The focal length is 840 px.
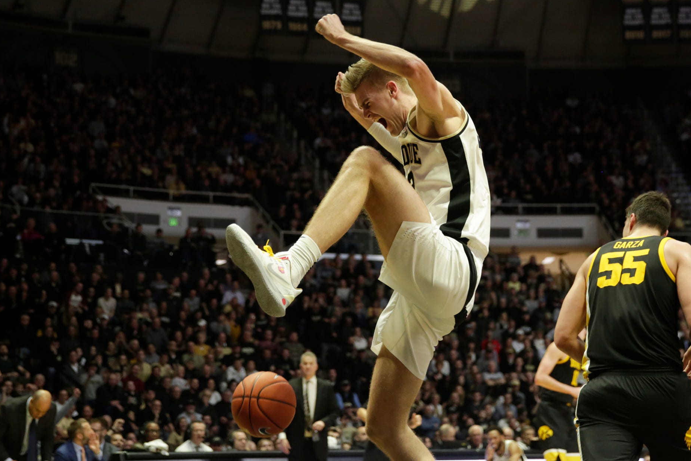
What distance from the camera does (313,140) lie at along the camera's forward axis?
27163 mm

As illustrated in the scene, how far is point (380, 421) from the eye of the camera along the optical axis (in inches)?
176

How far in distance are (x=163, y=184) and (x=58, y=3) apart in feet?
27.1

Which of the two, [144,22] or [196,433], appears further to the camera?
[144,22]

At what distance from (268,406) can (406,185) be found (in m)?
2.60

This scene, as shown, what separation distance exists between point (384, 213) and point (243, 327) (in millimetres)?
13276

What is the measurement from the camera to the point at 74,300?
15.8 metres

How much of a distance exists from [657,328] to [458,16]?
87.5 feet

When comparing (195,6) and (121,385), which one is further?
(195,6)

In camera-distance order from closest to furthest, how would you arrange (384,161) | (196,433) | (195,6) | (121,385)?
1. (384,161)
2. (196,433)
3. (121,385)
4. (195,6)

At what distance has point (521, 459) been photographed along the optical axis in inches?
379

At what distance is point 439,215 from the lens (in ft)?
14.6

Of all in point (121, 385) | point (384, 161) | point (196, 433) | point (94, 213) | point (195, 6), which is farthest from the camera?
point (195, 6)

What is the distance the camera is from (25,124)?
2126cm

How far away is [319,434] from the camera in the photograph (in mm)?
9482

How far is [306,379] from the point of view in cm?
989

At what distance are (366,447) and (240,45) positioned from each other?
73.9 feet

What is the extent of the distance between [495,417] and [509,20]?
18134 mm

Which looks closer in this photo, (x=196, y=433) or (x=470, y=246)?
(x=470, y=246)

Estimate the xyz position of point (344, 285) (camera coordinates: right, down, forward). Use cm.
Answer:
(-3, 125, 1941)

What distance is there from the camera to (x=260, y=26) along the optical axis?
79.1 ft

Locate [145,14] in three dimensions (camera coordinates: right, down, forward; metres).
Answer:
(-6.60, -7.11, 27.83)

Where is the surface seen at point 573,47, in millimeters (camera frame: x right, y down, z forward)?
(8347, -6693, 30831)
